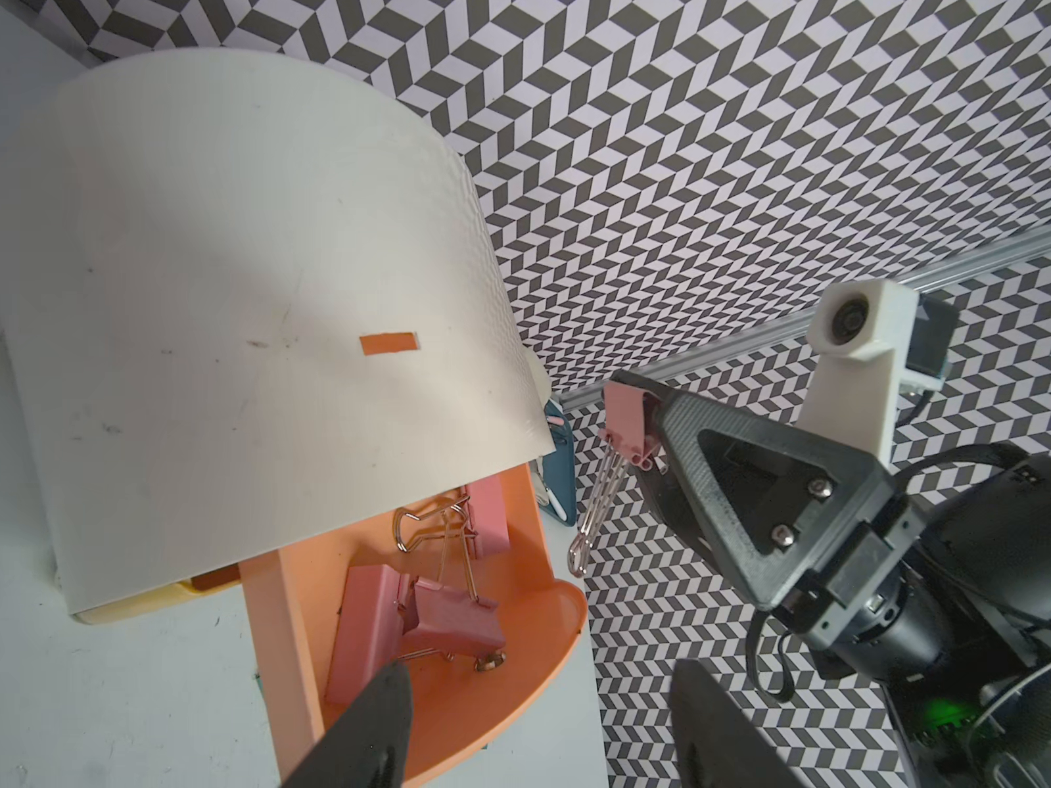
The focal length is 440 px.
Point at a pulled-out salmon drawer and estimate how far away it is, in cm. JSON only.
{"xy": [467, 704], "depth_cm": 19.9}
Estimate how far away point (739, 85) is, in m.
0.413
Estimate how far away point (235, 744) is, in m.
0.301
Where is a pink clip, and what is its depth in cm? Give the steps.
Position in the image: (629, 403)
Edges: (630, 463), (631, 386)
Size in pixels = √((631 − 630)² + (463 − 386)²) = 77 px
Real size ≈ 3.4 cm
Distance from the camera = focal length × real size ÷ size in pixels = 440 × 3.4 ÷ 77 = 19.4 cm
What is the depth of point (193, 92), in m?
0.152
